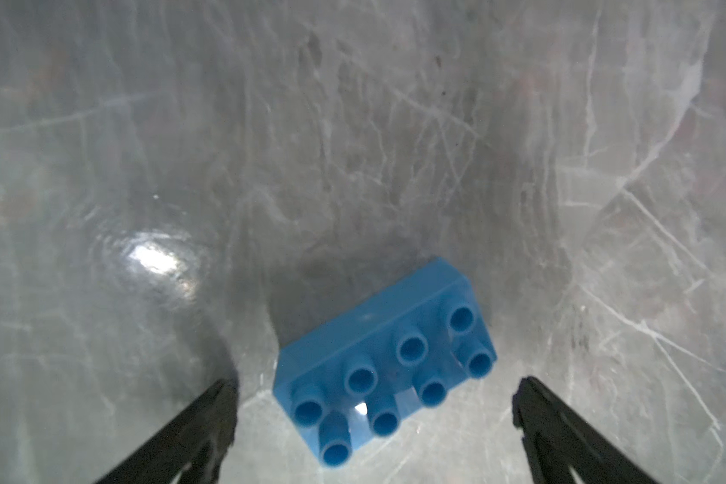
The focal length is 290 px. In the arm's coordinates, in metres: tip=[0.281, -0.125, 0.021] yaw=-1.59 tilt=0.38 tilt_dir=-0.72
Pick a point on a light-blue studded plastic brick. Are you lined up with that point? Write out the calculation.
Light-blue studded plastic brick: pixel (380, 364)
Spot straight below the gripper: (382, 391)
Error right in the picture ≈ -0.002 m
Error up in the picture ≈ 0.012 m
Picture right, in the arm's axes = (cos(yaw), sin(yaw)) = (cos(-1.59), sin(-1.59)) = (-0.019, -1.000)
Picture up, in the arm's axes = (-sin(yaw), cos(yaw)) = (1.000, -0.019)
Move = error right × picture right + error up × picture up = -0.002 × (-0.019, -1.000) + 0.012 × (1.000, -0.019) = (0.012, 0.002) m
Target = tip + move = (0.281, -0.125) + (0.012, 0.002) = (0.293, -0.123) m
Length of the move = √(0.012² + 0.002²) = 0.012 m
Lined up (within 0.02 m)? 0.012 < 0.02, so yes
